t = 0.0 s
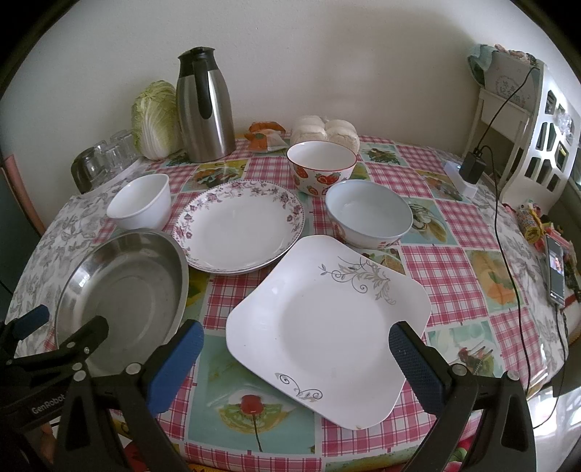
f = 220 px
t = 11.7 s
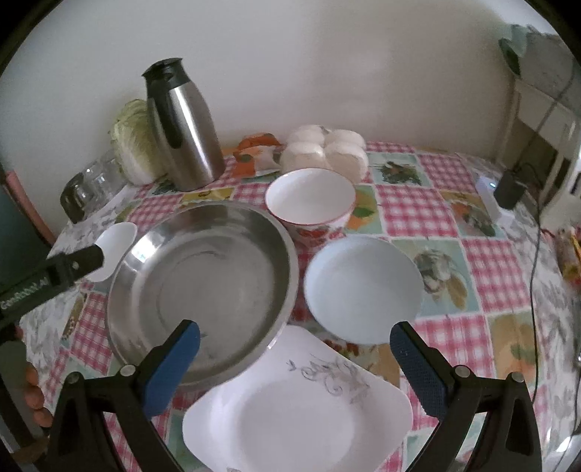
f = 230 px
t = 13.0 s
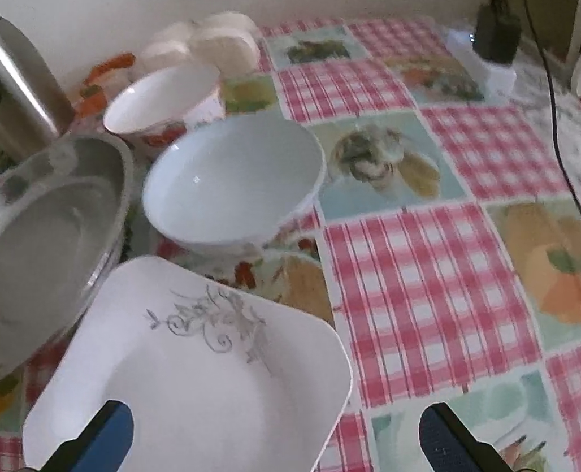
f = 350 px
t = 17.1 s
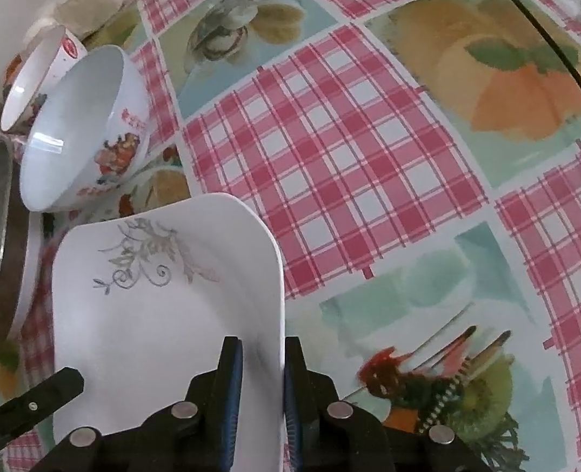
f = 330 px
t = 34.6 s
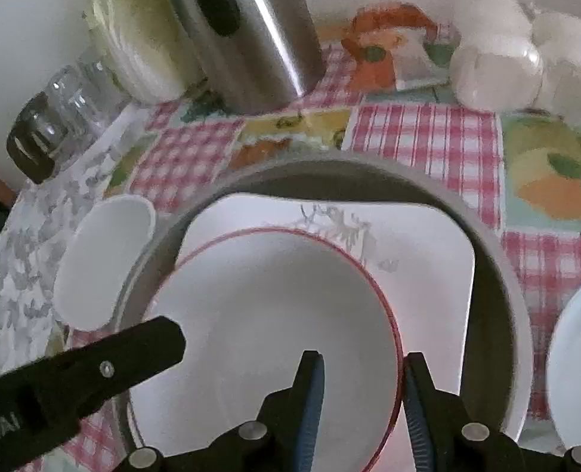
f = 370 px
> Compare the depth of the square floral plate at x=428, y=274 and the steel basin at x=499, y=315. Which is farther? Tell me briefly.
The square floral plate.
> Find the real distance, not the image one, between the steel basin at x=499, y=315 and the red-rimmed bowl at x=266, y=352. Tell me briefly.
Somewhere around 4.2 inches.
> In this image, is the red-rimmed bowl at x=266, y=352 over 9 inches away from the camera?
no
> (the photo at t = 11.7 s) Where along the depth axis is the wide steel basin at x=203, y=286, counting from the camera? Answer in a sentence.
The depth is 9.7 inches.
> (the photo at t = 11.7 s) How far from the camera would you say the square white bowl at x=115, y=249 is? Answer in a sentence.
Its depth is about 12.2 inches.
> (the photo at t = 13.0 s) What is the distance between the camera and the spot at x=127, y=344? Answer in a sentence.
It's roughly 7.7 inches from the lens.
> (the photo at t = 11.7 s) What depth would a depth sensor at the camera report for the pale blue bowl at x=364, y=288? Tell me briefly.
Looks like 9.0 inches.
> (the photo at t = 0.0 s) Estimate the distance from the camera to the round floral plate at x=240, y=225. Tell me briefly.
Looks like 12.1 inches.
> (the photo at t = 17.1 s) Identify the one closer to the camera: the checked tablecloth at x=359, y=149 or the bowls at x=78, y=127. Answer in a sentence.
The nearer one is the checked tablecloth.
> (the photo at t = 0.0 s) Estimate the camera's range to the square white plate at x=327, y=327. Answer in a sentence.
It's 8.4 inches away.
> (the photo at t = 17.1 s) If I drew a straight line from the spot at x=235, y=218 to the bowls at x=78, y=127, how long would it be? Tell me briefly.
6.8 inches
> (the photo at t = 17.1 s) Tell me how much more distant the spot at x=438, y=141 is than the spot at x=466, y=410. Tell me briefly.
1.1 inches more distance.
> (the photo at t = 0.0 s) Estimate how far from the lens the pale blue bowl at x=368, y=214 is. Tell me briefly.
About 11.4 inches.
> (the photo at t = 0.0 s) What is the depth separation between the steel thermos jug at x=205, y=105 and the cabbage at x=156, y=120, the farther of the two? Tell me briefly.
Around 2.1 inches, I think.
